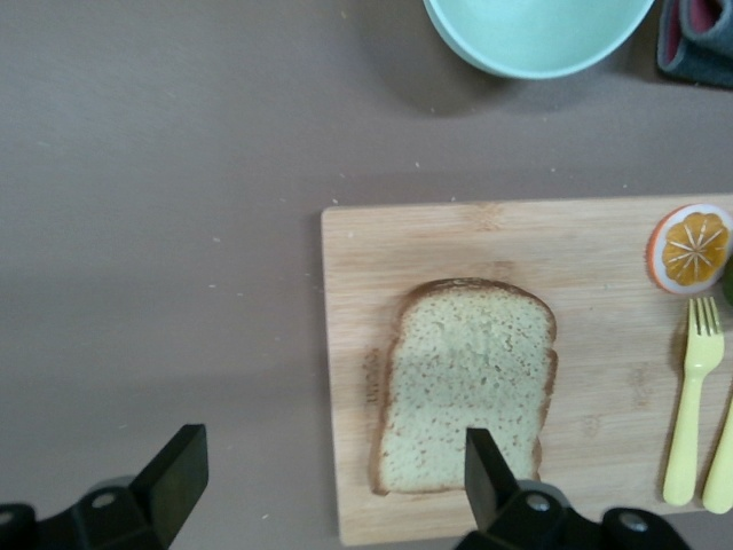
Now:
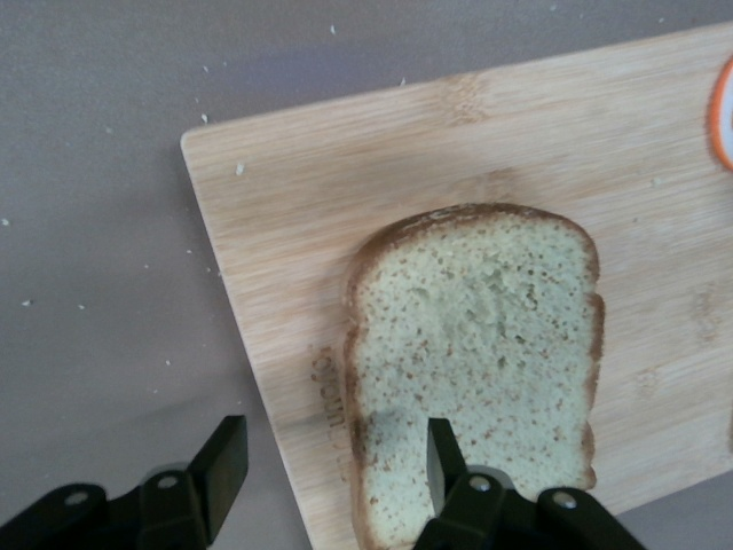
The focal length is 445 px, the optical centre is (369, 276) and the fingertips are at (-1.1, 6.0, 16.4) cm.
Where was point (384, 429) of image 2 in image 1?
[402, 406]
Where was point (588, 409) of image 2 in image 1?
[539, 428]
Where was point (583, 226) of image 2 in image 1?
[552, 305]
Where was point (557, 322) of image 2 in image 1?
[523, 362]
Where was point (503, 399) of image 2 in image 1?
[481, 405]
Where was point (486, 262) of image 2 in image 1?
[482, 315]
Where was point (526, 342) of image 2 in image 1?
[501, 371]
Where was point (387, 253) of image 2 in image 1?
[424, 298]
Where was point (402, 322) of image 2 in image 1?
[425, 341]
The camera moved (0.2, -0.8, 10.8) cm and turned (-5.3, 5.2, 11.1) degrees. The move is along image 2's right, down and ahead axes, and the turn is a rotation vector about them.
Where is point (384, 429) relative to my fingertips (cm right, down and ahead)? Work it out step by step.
In image 1: (402, 406)
Lens distortion: small
Without the rotation = (402, 406) rotated by (5.3, -5.2, -11.1) degrees = (381, 357)
Disparity in y = 357 - 429 = -72 px
Pixels from centre = 357 - 276 = 81 px
Depth = (focal length * move down - pixels from centre * move ahead) / disparity = (445 * (-0.8) - 81 * 10.8) / (-72) = (-356 - 874.8) / (-72) = -1230.8 / (-72) = 17.1 cm
Right of the camera = (x - centre x) * depth / focal length = (384 - 369) * 17.1 / 445 = 0.6 cm
Down from the camera = (y - centre y) * depth / focal length = (429 - 276) * 17.1 / 445 = 5.9 cm
Offset = (right, down, depth) - fingertips = (0.6, 5.9, 17.1) - (-1.1, 6.0, 16.4) = (1.7, -0.1, 0.7) cm
Between the fingers? maybe
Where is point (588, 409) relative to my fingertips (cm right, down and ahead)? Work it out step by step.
In image 1: (539, 428)
Lens distortion: small
Without the rotation = (539, 428) rotated by (5.3, -5.2, -11.1) degrees = (512, 350)
Disparity in x = 512 - 588 = -76 px
Pixels from centre = 512 - 369 = 143 px
Depth = (focal length * move right - pixels from centre * move ahead) / disparity = (445 * 0.2 - 143 * 10.8) / (-76) = (89 - 1544.4) / (-76) = -1455.4 / (-76) = 19.2 cm
Right of the camera = (x - centre x) * depth / focal length = (588 - 369) * 19.2 / 445 = 9.4 cm
Down from the camera = (y - centre y) * depth / focal length = (409 - 276) * 19.2 / 445 = 5.7 cm
Offset = (right, down, depth) - fingertips = (9.4, 5.7, 19.2) - (-1.1, 6.0, 16.4) = (10.5, -0.3, 2.8) cm
Between the fingers? no
